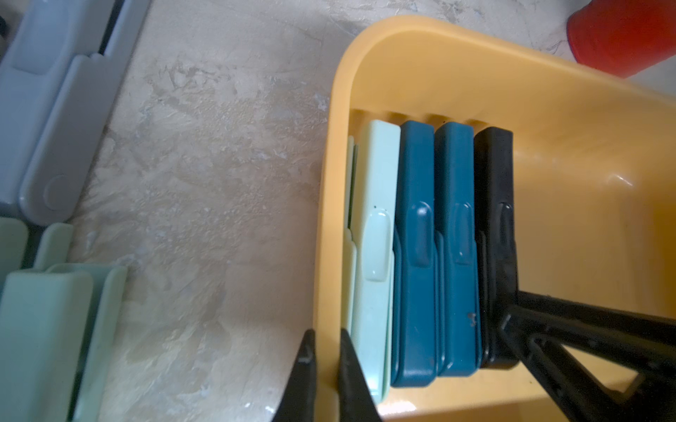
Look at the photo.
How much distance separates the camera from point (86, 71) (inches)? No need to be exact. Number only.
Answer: 5
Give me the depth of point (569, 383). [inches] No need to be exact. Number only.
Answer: 4
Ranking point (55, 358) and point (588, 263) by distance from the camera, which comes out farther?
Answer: point (588, 263)
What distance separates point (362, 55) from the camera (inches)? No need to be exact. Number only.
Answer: 4
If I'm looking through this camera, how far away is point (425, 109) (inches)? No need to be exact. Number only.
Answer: 6
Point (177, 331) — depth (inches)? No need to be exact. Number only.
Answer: 5
